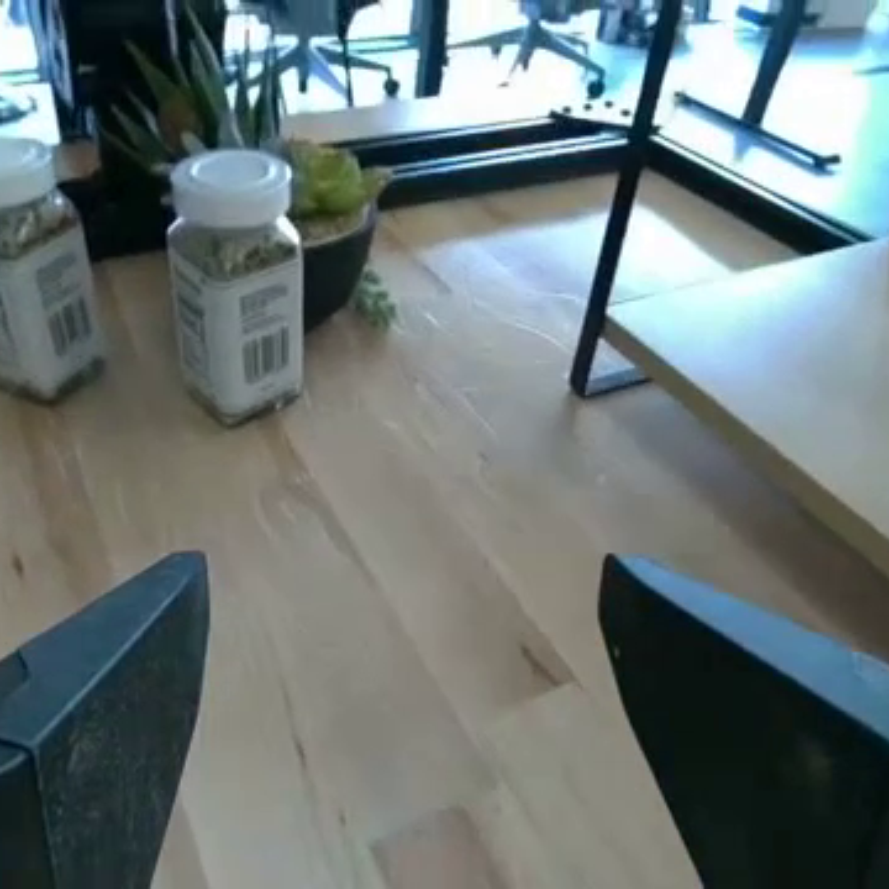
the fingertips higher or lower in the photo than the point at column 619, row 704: higher
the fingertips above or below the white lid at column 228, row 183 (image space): below
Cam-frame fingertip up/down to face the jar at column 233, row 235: up
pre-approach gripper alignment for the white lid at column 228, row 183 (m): 0.050 left, then 0.043 up
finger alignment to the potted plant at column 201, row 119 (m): 0.072 left, then 0.068 up
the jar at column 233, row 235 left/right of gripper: left
